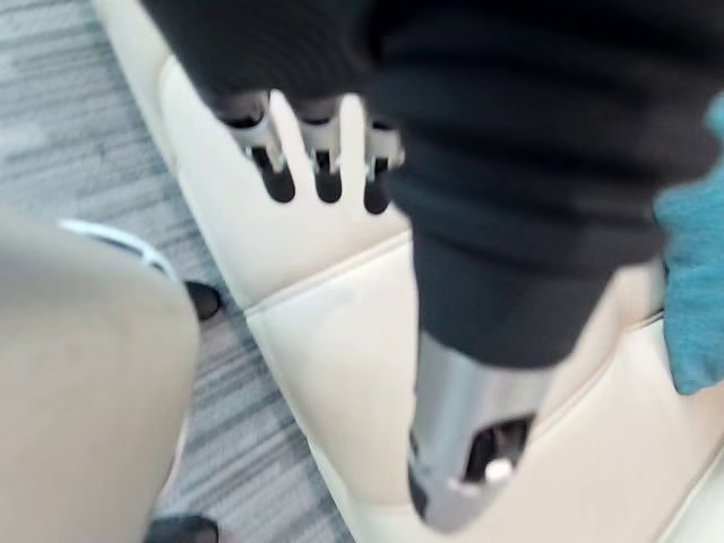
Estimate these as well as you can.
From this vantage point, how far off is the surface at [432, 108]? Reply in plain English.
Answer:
47 mm.
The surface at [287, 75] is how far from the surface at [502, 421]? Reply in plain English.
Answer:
approx 75 mm
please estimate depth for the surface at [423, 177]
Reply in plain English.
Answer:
Roughly 52 mm.
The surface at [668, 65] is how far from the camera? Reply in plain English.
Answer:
I'd say 37 mm.
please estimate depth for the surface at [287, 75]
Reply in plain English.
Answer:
64 mm, roughly.
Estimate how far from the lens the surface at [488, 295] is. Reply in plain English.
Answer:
52 mm or so.
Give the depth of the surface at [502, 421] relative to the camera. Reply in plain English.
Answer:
Maybe 62 mm.
